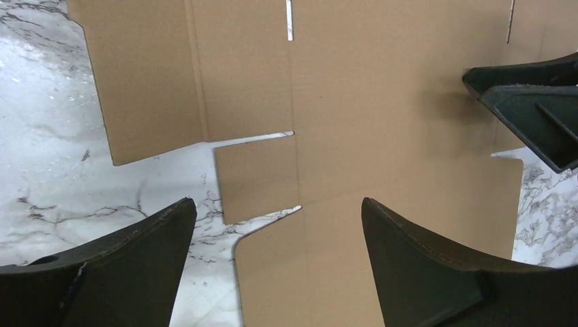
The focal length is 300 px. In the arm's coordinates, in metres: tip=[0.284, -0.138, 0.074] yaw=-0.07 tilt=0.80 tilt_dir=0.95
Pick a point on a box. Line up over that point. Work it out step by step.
Box: at (205, 78)
Spot straight below the gripper: (238, 178)
Gap right in the image ≈ -0.019 m
Gap up in the image ≈ 0.065 m
Image right, in the arm's axes = (cos(yaw), sin(yaw)) = (cos(-0.07), sin(-0.07)) = (0.998, -0.070)
Image up, in the arm's axes = (-sin(yaw), cos(yaw)) = (0.070, 0.998)
Move = gap right · image right + gap up · image up = -0.019 · (0.998, -0.070) + 0.065 · (0.070, 0.998) = (-0.014, 0.066) m
Goal = tip + move = (0.284, -0.138) + (-0.014, 0.066) = (0.270, -0.072) m
Length of the move = √((-0.014)² + 0.066²) = 0.067 m
Lined up before the move (within 0.02 m)? 0.067 ≥ 0.02, so no
